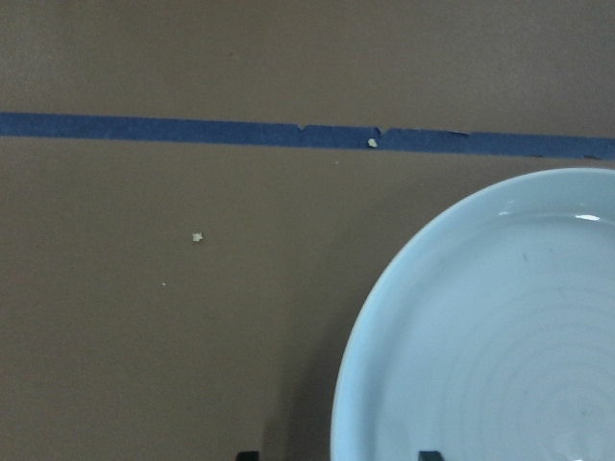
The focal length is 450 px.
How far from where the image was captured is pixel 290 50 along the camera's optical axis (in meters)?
0.184

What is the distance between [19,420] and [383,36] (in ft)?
0.656

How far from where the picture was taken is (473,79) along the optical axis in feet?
0.610

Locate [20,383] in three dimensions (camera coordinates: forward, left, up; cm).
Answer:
(15.6, 10.0, -5.3)

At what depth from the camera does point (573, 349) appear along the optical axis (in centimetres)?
16.7

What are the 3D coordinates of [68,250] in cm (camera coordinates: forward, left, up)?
(16.4, 8.8, -0.6)

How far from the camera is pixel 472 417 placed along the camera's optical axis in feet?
0.526

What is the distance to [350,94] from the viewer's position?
18.2 centimetres

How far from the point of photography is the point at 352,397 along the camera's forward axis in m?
0.150

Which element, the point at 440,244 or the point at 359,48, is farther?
the point at 359,48

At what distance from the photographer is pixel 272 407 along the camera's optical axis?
6.26 inches

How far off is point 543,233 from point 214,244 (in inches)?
4.91

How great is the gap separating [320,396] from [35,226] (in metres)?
0.122

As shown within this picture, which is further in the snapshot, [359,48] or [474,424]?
[359,48]

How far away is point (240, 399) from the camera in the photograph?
0.159 m

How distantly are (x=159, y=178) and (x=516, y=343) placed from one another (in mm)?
148

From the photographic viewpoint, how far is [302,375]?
0.530 ft

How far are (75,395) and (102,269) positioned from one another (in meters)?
0.045

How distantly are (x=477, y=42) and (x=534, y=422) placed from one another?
0.500ft

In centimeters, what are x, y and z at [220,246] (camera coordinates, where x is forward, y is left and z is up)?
(16.8, 3.3, -0.5)

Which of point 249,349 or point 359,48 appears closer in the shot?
point 249,349
